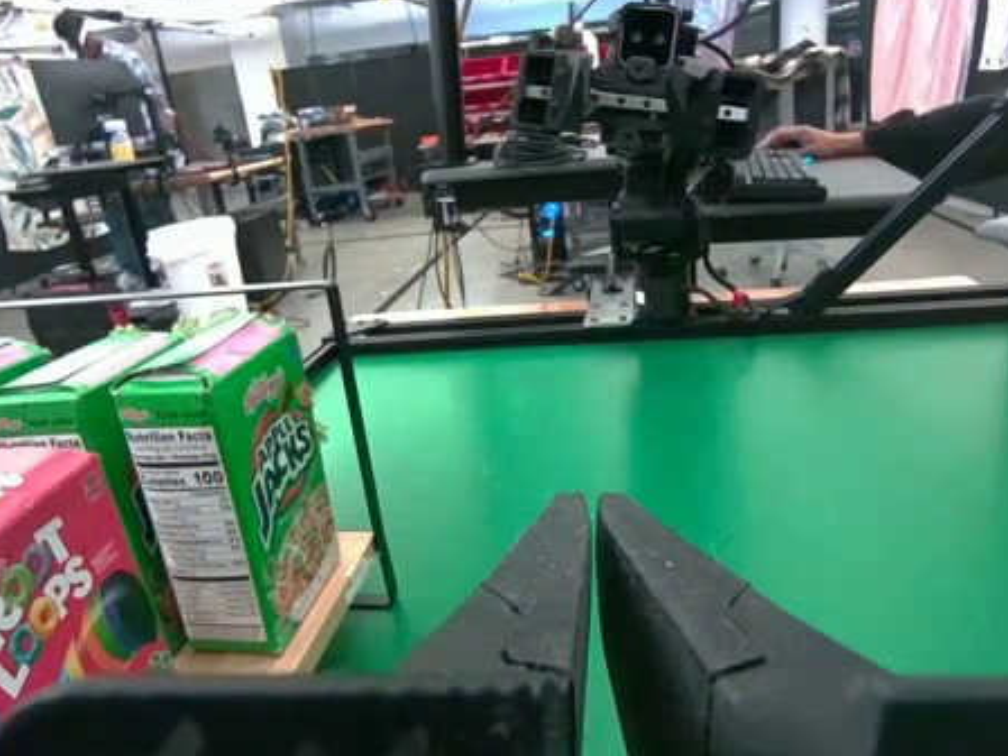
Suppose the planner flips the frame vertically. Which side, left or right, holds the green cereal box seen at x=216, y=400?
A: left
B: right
A: left
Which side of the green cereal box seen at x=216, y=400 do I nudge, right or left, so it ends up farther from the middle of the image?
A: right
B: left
A: right
